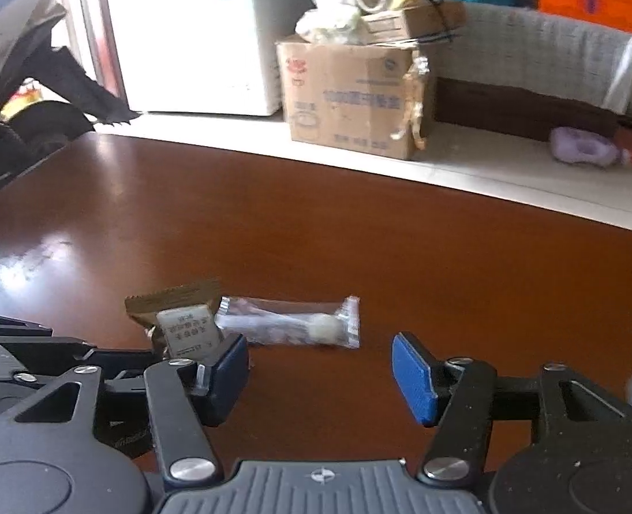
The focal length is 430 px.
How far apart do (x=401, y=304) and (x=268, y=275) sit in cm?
10.3

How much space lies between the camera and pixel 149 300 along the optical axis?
0.789ft

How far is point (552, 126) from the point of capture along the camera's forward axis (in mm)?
1404

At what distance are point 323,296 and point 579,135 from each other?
1456mm

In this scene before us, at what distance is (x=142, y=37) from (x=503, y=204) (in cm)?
195.1

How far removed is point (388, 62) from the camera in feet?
3.928

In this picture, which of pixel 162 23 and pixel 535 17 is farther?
pixel 162 23

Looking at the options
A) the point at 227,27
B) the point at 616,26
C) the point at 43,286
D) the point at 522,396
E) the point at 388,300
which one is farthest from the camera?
the point at 227,27

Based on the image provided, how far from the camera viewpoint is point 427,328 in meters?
0.270

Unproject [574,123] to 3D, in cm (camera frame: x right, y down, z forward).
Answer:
(98.5, -49.9, 135.0)

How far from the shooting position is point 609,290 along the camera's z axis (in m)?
0.274

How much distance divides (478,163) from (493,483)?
1440 mm

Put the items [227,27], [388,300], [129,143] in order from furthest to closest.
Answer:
[227,27], [129,143], [388,300]

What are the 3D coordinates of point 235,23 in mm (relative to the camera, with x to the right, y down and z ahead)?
(-325, -925, 1500)

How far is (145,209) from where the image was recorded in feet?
1.359

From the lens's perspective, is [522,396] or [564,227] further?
[564,227]

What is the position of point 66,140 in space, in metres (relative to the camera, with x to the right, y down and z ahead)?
(-0.729, -0.330, 1.057)

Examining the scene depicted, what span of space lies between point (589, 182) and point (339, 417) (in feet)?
4.605

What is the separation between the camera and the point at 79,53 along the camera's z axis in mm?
1915

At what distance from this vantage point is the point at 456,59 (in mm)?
1433

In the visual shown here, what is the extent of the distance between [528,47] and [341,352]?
1.496 m

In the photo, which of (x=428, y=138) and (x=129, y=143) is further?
(x=428, y=138)

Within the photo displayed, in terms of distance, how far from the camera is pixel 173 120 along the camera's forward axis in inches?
74.83
